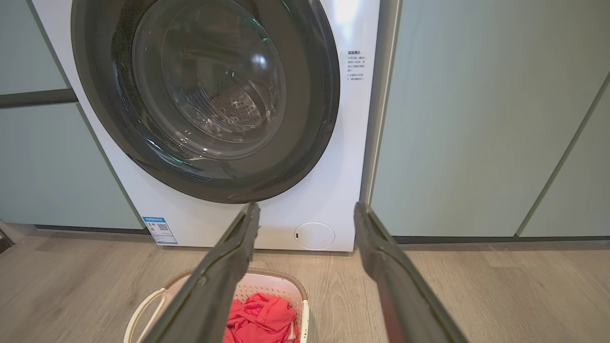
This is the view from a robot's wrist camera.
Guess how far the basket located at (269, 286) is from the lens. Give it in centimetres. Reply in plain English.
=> The basket located at (269, 286) appears at a camera distance of 49.5cm.
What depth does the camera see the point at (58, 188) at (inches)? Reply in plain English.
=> The point at (58, 188) appears at a camera distance of 25.1in.
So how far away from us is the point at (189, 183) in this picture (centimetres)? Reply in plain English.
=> In camera coordinates, the point at (189, 183) has a depth of 54.0cm.
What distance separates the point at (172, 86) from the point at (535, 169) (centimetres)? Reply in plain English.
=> The distance of the point at (172, 86) from the point at (535, 169) is about 82.9cm.
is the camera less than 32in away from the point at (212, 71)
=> yes
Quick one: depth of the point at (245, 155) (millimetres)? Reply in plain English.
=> The z-distance from the camera to the point at (245, 155) is 515mm.
